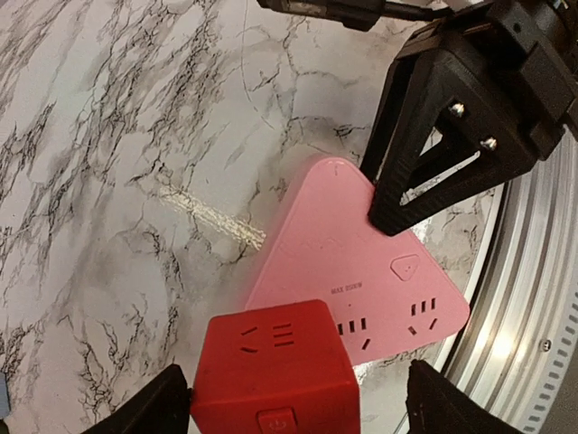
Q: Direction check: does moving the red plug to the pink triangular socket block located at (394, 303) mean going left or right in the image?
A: right
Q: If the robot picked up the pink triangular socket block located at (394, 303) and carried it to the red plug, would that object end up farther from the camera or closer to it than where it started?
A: closer
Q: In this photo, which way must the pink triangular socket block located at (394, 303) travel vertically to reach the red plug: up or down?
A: down
